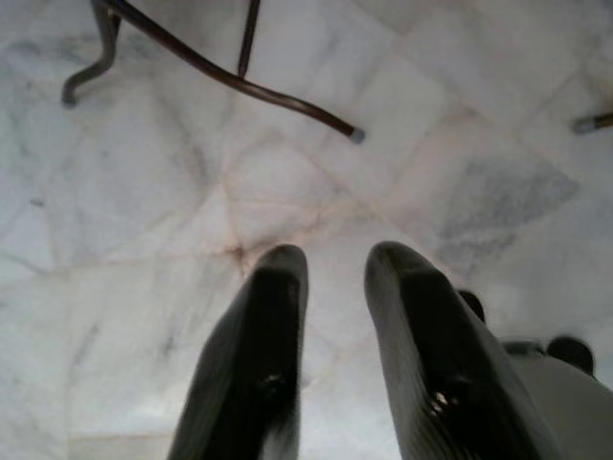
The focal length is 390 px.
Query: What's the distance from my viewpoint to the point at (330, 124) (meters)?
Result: 0.654 m
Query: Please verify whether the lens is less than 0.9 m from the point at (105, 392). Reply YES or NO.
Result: YES
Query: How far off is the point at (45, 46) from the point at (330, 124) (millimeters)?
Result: 728 mm
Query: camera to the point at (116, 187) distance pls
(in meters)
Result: 0.799 m
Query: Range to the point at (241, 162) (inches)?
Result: 29.1 in
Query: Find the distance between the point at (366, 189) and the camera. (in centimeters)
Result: 68.8 cm
